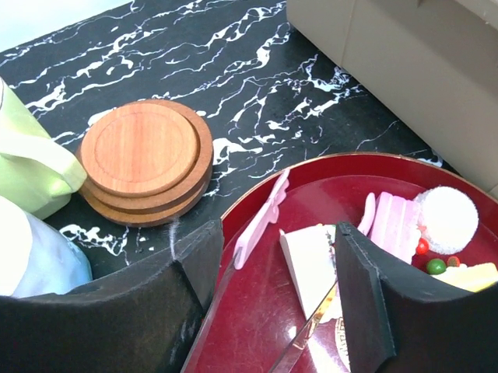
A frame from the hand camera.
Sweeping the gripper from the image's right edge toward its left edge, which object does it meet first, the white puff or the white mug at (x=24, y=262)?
the white puff
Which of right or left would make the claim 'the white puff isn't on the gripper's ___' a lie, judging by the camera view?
right
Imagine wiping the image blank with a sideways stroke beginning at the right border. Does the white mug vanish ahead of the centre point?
no
